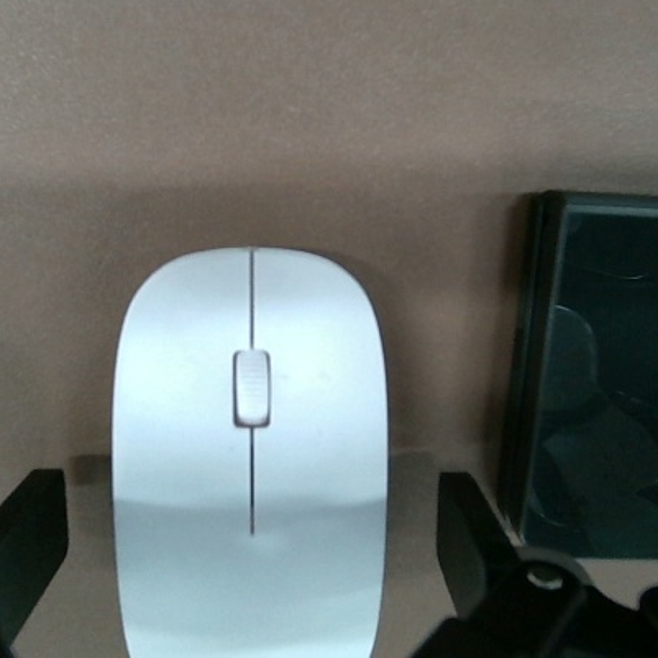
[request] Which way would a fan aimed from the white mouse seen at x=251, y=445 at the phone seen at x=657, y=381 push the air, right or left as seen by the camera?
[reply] Right
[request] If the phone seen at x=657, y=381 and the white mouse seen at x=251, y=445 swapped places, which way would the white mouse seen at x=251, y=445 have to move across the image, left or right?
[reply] Right
